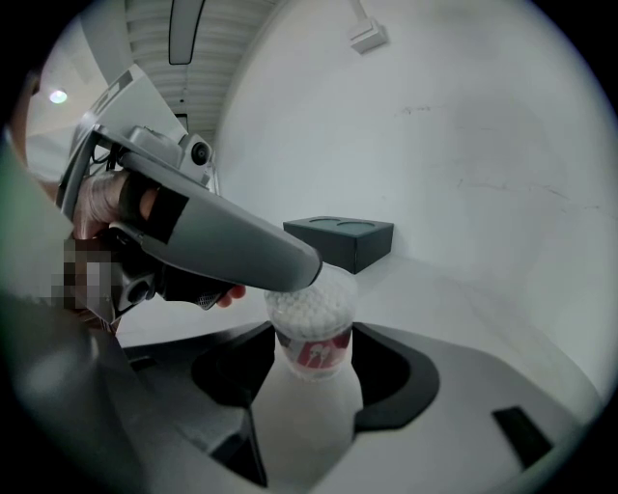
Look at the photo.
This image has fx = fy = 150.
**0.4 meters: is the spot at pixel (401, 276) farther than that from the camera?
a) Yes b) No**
b

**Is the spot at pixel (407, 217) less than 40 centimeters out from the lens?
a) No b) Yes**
b

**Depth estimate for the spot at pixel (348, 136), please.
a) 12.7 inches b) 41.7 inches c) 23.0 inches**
a

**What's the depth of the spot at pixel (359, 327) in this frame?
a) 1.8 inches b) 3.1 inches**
b

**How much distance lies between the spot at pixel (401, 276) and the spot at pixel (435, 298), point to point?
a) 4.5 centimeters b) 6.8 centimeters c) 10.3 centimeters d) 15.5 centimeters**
b

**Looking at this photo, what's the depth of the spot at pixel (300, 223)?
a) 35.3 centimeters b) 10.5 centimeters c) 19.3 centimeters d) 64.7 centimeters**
a

